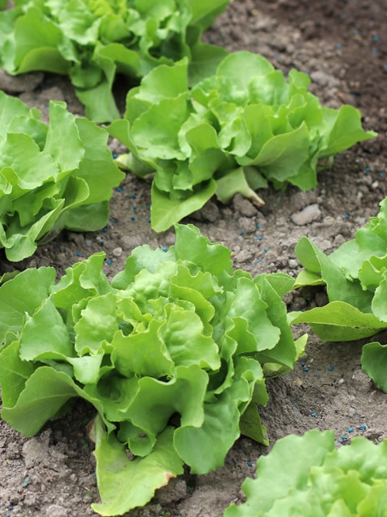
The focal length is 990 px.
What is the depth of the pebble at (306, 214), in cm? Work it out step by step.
Edge pixels: (292, 222), (320, 209)
Real span ≈ 10.7 cm
Span in pixels = √((320 − 292)² + (222 − 209)²) = 31 px
Depth = focal length × real span / span in pixels = 990 × 10.7 / 31 = 341.7 cm
